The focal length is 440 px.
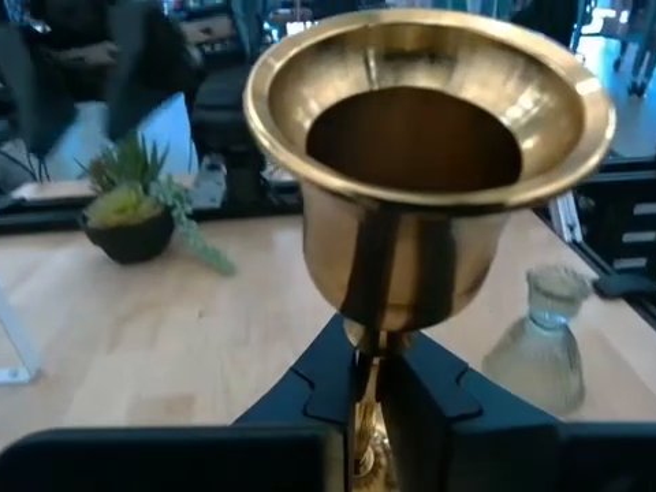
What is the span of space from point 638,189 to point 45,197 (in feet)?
2.678

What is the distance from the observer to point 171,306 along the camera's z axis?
1.384 ft

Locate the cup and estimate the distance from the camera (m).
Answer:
(424, 152), 0.087 m

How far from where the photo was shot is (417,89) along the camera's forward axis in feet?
0.274

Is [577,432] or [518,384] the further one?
[518,384]

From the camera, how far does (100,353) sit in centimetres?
36.9

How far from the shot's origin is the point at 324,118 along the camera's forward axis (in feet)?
0.267

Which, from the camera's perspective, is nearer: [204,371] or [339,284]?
[339,284]

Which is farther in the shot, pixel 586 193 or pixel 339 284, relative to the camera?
pixel 586 193

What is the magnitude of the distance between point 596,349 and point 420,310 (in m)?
0.353

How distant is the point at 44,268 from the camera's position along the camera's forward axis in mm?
489

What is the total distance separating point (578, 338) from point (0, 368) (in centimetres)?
48.0

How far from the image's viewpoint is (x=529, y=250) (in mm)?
483

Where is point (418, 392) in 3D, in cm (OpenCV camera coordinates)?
(1.4, 2.3, 7.0)

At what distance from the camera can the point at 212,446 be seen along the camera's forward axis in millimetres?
35

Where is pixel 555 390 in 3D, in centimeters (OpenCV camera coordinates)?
(15.4, 9.8, 30.1)

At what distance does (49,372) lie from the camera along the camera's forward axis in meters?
0.352

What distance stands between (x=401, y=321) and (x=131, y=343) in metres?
0.364
